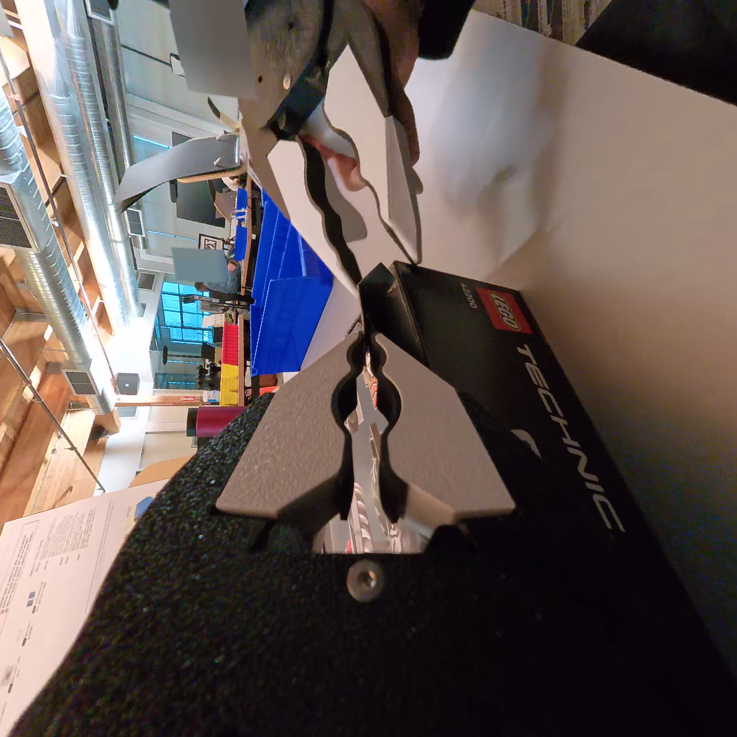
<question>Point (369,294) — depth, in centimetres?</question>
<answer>It's roughly 16.0 centimetres from the lens.</answer>
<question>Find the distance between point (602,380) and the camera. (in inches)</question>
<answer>Estimated at 5.8 inches.</answer>
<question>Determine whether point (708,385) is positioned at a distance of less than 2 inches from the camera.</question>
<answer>No.</answer>
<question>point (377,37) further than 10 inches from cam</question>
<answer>No.</answer>
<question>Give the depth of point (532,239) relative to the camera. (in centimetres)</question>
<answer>Maybe 18.4 centimetres.</answer>
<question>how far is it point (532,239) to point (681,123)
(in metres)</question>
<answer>About 0.069 metres, straight-line.</answer>
